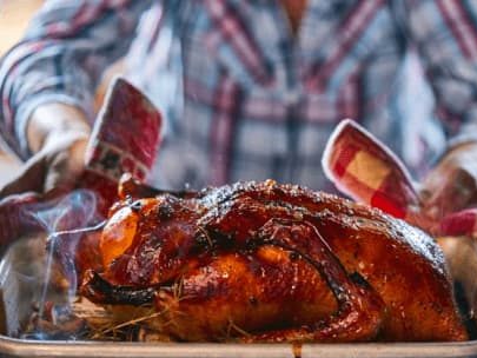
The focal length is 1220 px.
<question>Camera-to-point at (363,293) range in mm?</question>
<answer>approx. 977 mm</answer>
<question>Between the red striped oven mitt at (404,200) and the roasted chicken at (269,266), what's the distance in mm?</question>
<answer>approx. 250 mm</answer>
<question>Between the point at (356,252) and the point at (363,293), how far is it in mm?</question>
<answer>approx. 42 mm</answer>
